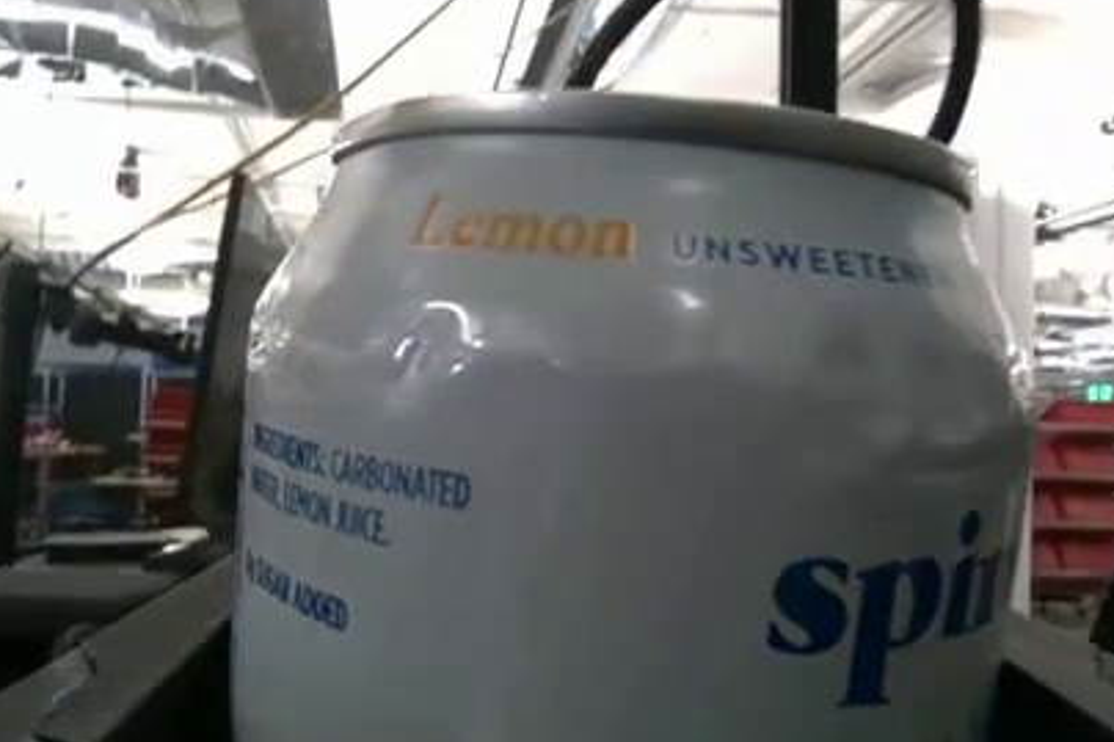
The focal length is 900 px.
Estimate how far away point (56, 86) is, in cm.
379.5
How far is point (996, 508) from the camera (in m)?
0.06
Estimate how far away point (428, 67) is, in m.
3.65
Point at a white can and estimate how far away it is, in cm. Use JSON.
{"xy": [627, 508], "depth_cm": 5.5}
